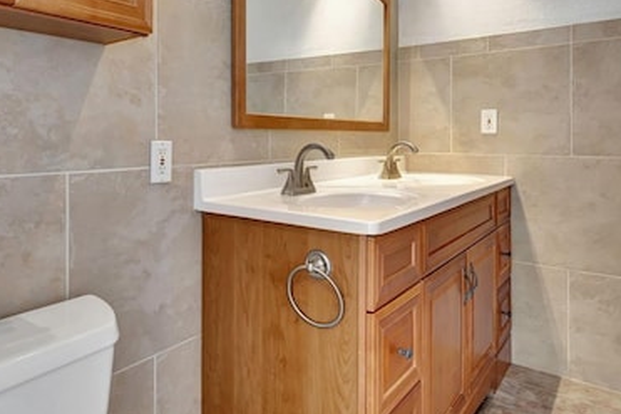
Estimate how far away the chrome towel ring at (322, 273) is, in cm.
112.6
